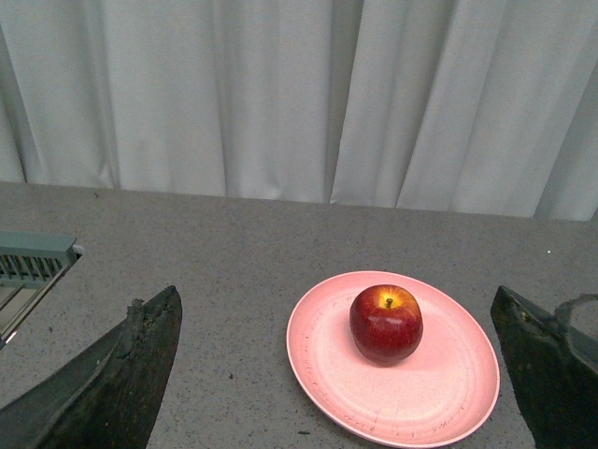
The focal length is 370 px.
(1) Which is the more distant of the plate and the grey slatted fixture? Answer in a sentence.
Solution: Between the plate and the grey slatted fixture, the greater distance from the camera belongs to the grey slatted fixture.
(2) I'm wondering how far the plate seen at (x=440, y=393) is from the apple seen at (x=387, y=324). Answer in a sentence.
Solution: The apple and the plate are 9.4 cm apart.
(3) Checking: how far is the apple from my camera right now? Answer in a sentence.
Solution: Looking through the camera, the apple is about 37.2 cm away.
(4) How wide does the apple measure? Answer in a sentence.
Solution: The apple is roughly 7.5 cm across.
